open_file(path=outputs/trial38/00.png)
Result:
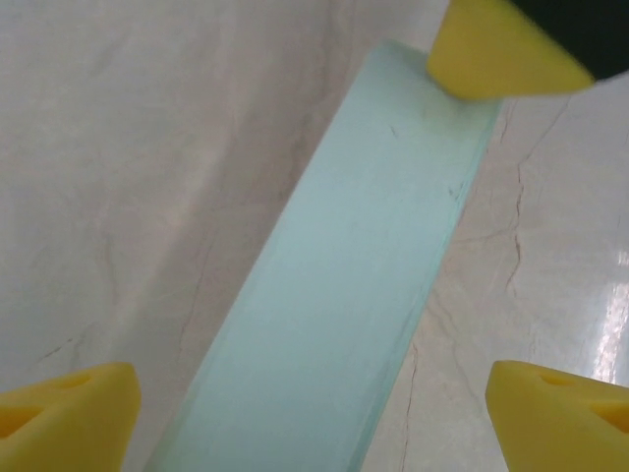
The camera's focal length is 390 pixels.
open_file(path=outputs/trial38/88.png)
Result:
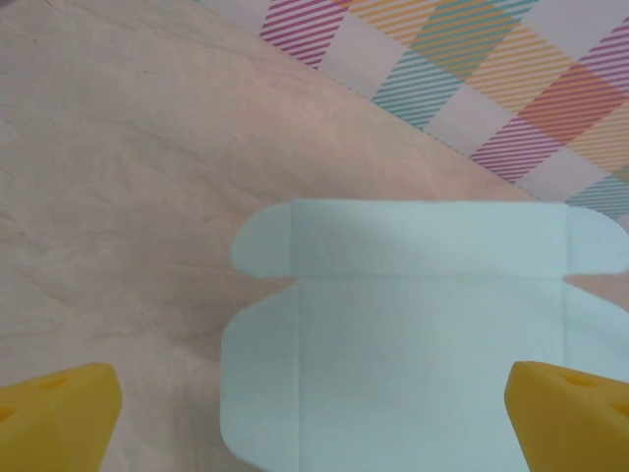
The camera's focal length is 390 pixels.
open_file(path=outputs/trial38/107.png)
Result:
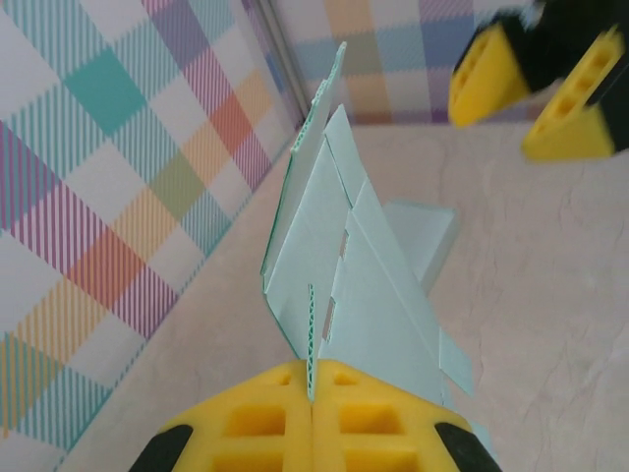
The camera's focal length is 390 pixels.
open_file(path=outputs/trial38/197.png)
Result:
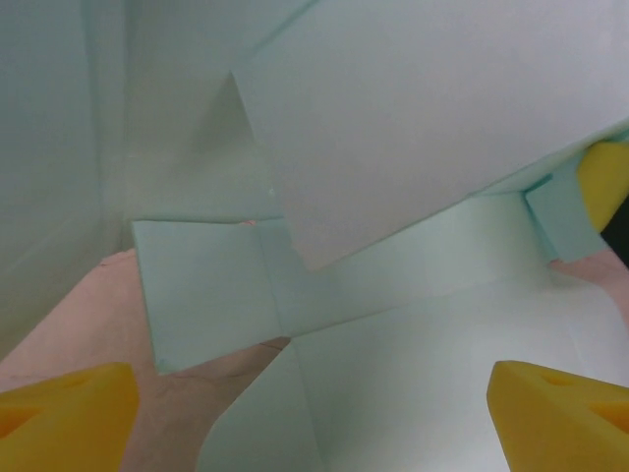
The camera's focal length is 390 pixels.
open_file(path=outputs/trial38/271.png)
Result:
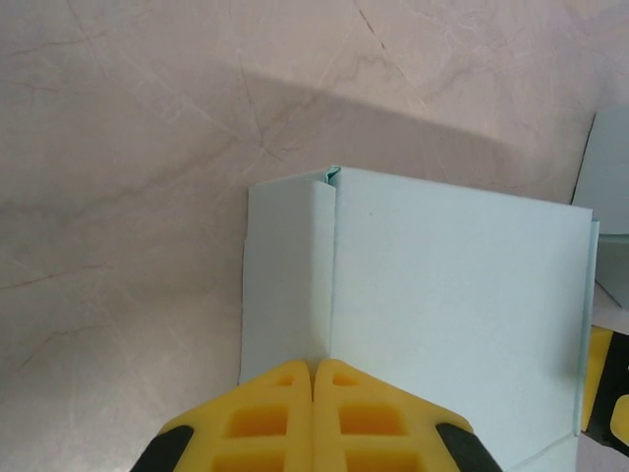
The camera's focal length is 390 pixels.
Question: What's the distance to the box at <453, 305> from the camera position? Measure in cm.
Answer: approximately 11.8 centimetres

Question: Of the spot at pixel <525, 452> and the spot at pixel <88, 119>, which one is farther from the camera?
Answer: the spot at pixel <525, 452>

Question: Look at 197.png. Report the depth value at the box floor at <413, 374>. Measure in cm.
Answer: approximately 15.1 centimetres

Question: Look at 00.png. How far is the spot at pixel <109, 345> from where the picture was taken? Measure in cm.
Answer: approximately 20.9 centimetres

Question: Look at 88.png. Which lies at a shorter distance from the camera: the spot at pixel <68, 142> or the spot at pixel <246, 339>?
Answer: the spot at pixel <246, 339>

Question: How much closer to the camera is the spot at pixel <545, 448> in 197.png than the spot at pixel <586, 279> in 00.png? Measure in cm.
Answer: 11.4 centimetres

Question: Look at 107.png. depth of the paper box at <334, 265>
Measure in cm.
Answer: approximately 16.5 centimetres

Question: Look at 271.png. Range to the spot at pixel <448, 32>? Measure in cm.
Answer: approximately 17.7 centimetres

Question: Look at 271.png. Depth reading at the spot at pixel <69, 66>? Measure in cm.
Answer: approximately 9.4 centimetres

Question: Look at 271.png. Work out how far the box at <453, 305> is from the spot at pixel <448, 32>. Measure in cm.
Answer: approximately 13.1 centimetres

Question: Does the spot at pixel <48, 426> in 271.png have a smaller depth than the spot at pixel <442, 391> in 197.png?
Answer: yes

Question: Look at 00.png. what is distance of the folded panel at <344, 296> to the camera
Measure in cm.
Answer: approximately 9.7 centimetres

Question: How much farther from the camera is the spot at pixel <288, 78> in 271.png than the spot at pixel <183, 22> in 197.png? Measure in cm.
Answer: 8.3 centimetres

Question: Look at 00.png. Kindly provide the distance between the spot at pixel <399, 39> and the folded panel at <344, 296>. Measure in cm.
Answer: approximately 20.0 centimetres

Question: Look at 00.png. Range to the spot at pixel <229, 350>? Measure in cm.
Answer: approximately 9.5 centimetres

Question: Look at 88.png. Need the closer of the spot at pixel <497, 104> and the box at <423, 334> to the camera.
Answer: the box at <423, 334>

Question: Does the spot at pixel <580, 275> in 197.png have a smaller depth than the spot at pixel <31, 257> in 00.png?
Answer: yes

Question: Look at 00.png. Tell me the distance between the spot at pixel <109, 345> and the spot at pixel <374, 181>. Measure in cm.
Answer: approximately 18.0 centimetres

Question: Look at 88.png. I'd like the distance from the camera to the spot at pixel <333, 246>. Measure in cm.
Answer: approximately 19.3 centimetres

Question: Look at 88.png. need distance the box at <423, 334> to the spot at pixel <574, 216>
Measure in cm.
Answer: approximately 10.2 centimetres

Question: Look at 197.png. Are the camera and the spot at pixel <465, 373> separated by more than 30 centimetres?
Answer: no

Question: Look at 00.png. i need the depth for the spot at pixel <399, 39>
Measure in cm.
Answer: approximately 23.6 centimetres

